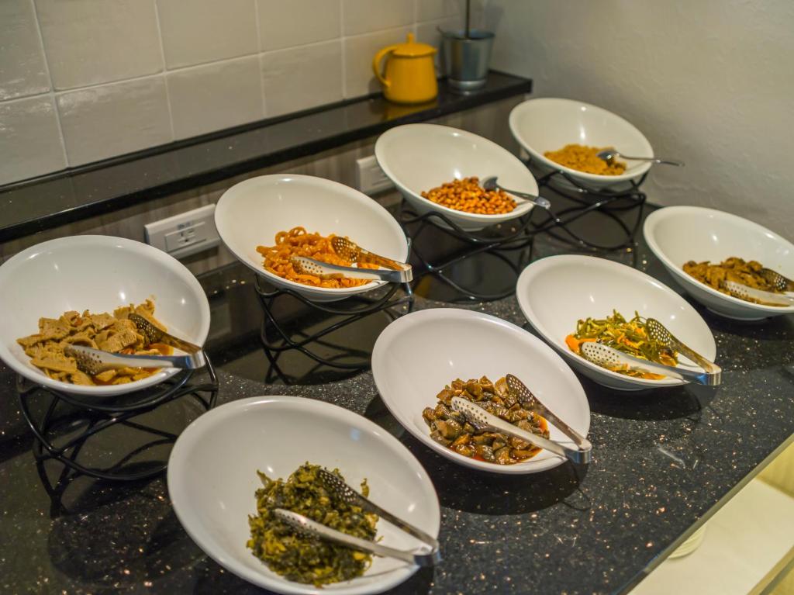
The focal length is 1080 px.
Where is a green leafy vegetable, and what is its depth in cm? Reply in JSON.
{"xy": [303, 547], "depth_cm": 111.3}
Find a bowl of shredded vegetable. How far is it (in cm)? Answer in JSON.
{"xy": [609, 316], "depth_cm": 148.8}
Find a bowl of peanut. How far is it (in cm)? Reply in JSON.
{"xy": [454, 174], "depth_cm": 172.4}
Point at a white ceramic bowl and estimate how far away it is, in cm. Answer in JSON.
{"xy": [467, 358], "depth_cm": 137.2}
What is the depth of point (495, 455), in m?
1.233
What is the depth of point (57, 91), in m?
1.445
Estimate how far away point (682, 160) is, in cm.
179.8
